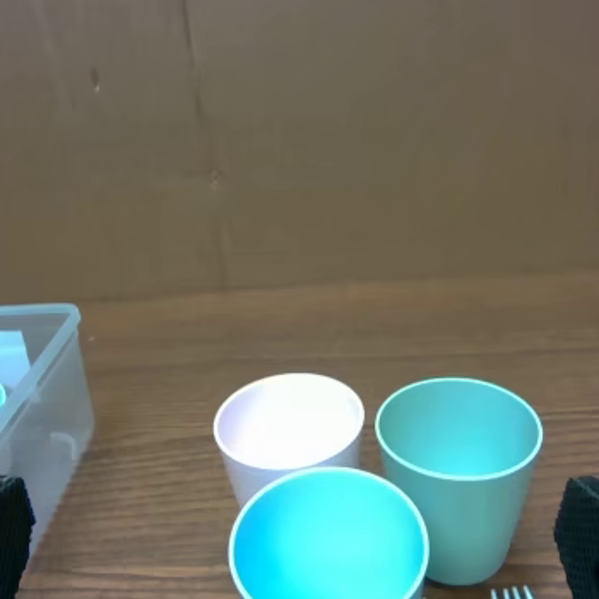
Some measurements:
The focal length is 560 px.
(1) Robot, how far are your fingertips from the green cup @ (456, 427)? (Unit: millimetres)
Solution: 233 millimetres
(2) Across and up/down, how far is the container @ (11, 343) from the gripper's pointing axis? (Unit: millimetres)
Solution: left: 202 millimetres / down: 121 millimetres
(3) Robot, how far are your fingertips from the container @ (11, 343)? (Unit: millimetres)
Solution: 368 millimetres
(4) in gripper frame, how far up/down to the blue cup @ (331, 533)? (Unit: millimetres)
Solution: down: 128 millimetres
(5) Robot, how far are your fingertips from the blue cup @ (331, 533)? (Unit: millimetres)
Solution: 173 millimetres
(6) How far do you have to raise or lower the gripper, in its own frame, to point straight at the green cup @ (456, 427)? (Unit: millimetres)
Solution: down: 117 millimetres
